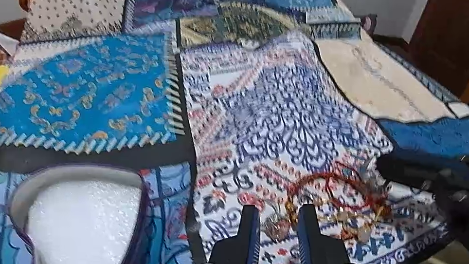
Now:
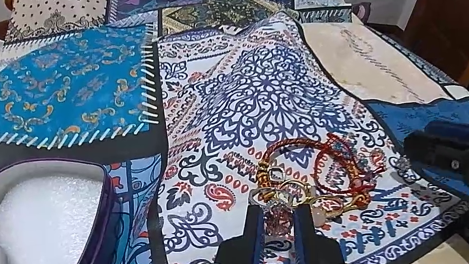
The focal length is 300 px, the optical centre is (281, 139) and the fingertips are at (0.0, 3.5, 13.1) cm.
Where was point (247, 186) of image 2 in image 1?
[275, 194]
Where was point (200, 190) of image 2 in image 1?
[233, 198]
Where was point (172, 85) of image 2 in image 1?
[196, 97]
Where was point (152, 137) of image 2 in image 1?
[179, 146]
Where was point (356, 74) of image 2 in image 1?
[367, 92]
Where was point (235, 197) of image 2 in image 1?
[265, 204]
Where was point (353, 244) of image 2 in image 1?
[368, 247]
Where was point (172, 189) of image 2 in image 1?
[208, 197]
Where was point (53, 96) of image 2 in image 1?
[79, 102]
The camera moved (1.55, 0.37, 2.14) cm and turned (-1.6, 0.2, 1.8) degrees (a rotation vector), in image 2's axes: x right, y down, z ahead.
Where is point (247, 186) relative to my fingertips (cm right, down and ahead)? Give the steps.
In image 1: (275, 194)
Lens distortion: small
Corrected for the turn = (275, 194) rotated by (1.6, -0.2, -1.8) degrees = (276, 186)
Shift in x = 276 − 247 = 29 px
Pixels from centre = 276 − 281 = -5 px
Depth = (focal length × move right − pixels from centre × move ahead) / shift = (300 × 1.55 − (-5) × 2.14) / 29 = (465 − (-10.7)) / 29 = 475.7 / 29 = 16.4 cm
Right of the camera = (x − centre x) × depth / focal length = (247 − 281) × 16.4 / 300 = -1.9 cm
Down from the camera = (y − centre y) × depth / focal length = (186 − 139) × 16.4 / 300 = 2.6 cm
Offset = (right, down, depth) − fingertips = (-1.9, 2.6, 16.4) − (0.0, 3.5, 13.1) = (-1.9, -0.9, 3.3) cm
Between the fingers? no
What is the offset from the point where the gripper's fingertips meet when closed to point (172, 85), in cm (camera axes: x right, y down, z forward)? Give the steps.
In image 1: (196, 97)
Lens distortion: too large to triangulate
Depth ≈ 27.1 cm
Right of the camera ≈ -10.4 cm
Down from the camera ≈ -5.1 cm
Offset = (right, down, depth) − fingertips = (-10.4, -5.1, 27.1) − (0.0, 3.5, 13.1) = (-10.4, -8.6, 14.0) cm
Between the fingers? no
